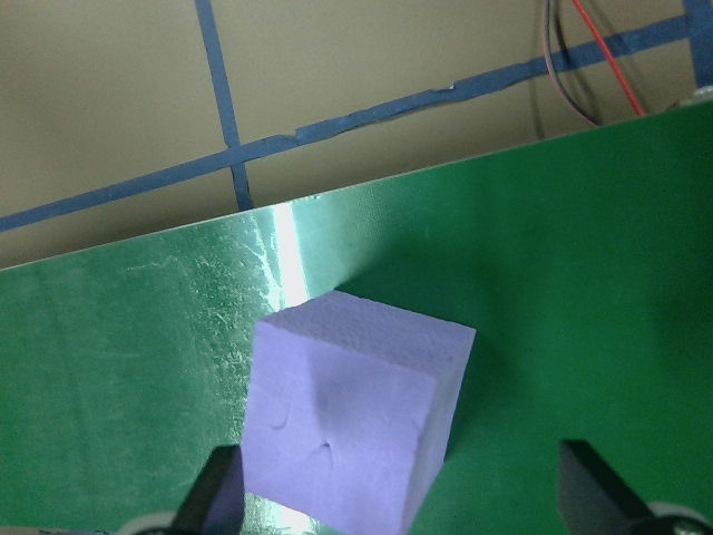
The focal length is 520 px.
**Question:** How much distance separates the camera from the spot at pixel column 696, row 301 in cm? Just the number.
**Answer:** 16.8

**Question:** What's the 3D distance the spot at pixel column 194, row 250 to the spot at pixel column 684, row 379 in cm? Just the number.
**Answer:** 19.9

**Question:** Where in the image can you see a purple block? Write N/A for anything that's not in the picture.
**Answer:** column 350, row 417

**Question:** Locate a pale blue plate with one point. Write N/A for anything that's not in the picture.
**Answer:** N/A

